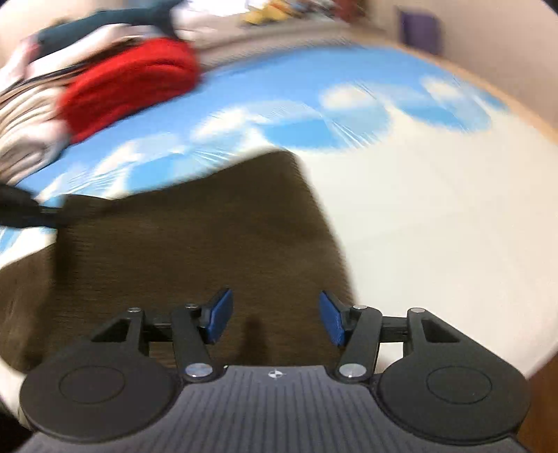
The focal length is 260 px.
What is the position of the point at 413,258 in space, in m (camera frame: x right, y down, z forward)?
(0.150, 0.026, 0.257)

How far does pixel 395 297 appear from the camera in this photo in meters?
0.233

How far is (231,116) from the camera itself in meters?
0.586

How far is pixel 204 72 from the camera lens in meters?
1.050

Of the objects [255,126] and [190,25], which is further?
[190,25]

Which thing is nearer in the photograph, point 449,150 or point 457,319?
point 457,319

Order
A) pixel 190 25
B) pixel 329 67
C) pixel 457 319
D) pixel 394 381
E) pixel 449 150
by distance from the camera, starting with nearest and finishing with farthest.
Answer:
pixel 394 381, pixel 457 319, pixel 449 150, pixel 329 67, pixel 190 25

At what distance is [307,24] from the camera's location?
106.0 centimetres

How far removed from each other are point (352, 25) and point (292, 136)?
1.196 meters

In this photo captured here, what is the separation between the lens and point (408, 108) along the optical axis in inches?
19.03

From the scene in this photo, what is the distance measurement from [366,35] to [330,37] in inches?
8.69

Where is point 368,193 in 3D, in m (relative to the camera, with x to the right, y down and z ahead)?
(0.124, -0.055, 0.332)

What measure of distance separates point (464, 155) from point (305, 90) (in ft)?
1.484

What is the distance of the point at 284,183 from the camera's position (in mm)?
279

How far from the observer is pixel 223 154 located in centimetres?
46.8

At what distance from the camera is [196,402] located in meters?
0.045

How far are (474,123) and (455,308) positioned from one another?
451mm

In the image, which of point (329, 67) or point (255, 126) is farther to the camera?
point (329, 67)

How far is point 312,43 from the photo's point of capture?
1130 mm

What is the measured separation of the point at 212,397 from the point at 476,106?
2.454ft

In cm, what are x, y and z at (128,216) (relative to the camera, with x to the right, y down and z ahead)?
(-15.0, -1.8, 23.6)

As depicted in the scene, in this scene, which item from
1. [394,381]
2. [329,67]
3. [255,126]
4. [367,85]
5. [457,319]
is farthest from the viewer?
[329,67]
